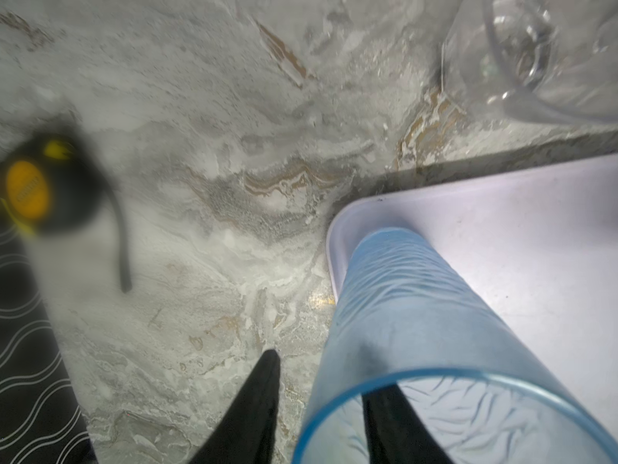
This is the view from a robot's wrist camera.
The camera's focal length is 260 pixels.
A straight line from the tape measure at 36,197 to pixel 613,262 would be 41.4 centimeters long.
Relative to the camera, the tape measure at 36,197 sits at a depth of 20.8 centimeters.
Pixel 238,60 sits 18.4 centimeters from the camera.
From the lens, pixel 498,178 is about 16.0 centimeters away.
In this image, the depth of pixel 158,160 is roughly 21.7 centimeters.
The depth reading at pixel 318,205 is 19.8 centimeters.
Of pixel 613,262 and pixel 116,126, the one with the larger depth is pixel 116,126.
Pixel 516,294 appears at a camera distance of 18.3 centimeters.
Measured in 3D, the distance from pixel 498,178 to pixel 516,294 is 8.3 centimeters.
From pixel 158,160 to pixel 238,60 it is 10.0 centimeters.
